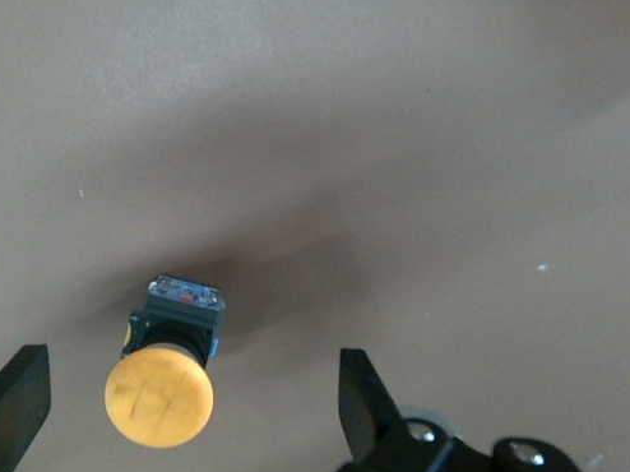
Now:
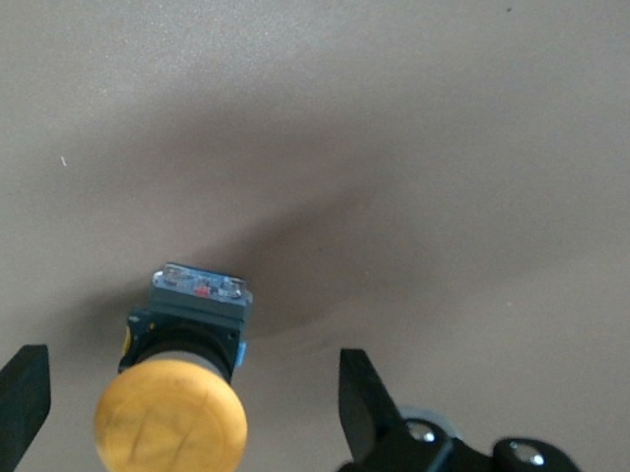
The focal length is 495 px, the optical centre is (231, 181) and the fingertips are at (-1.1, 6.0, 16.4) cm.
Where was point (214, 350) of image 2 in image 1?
[193, 343]
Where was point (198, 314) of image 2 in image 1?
[182, 316]
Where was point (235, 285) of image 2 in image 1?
[212, 294]
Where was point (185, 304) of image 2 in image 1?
[173, 308]
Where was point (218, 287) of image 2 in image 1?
[199, 295]
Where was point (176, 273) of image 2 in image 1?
[167, 283]
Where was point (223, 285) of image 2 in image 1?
[203, 293]
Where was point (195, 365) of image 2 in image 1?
[178, 353]
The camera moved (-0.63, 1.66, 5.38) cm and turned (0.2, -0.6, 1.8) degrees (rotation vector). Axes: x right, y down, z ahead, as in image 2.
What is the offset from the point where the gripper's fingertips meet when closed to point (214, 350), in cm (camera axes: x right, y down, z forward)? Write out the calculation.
Match in image 1: (193, 343)
Lens distortion: small
Without the rotation = (193, 343) rotated by (-0.2, 0.6, -1.8) degrees = (203, 346)
Parallax in x = 203 - 214 = -11 px
Pixels from centre = 203 - 231 = -28 px
Depth = (focal length * move right - pixels from centre * move ahead) / parallax = (495 * (-0.63) - (-28) * 5.38) / (-11) = (-311.85 - (-150.64)) / (-11) = -161.21 / (-11) = 14.7 cm
Right of the camera = (x - centre x) * depth / focal length = (214 - 231) * 14.7 / 495 = -0.5 cm
Down from the camera = (y - centre y) * depth / focal length = (350 - 181) * 14.7 / 495 = 5.0 cm
From the fingertips = (right, down, depth) - fingertips = (-0.5, 5.0, 14.7) - (-1.1, 6.0, 16.4) = (0.6, -1.0, -1.7) cm
Between the fingers? maybe
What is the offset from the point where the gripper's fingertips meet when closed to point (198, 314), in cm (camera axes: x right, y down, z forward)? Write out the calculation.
Match in image 1: (182, 316)
Lens distortion: small
Without the rotation = (182, 316) rotated by (-0.2, 0.6, -1.8) degrees = (191, 319)
Parallax in x = 191 - 198 = -7 px, too small to triangulate
Estimated depth: about 16.5 cm
Right of the camera = (x - centre x) * depth / focal length = (198 - 231) * 16.5 / 495 = -1.1 cm
Down from the camera = (y - centre y) * depth / focal length = (314 - 181) * 16.5 / 495 = 4.4 cm
From the fingertips = (right, down, depth) - fingertips = (-1.1, 4.4, 16.5) - (-1.1, 6.0, 16.4) = (0.0, -1.6, 0.1) cm
Between the fingers? maybe
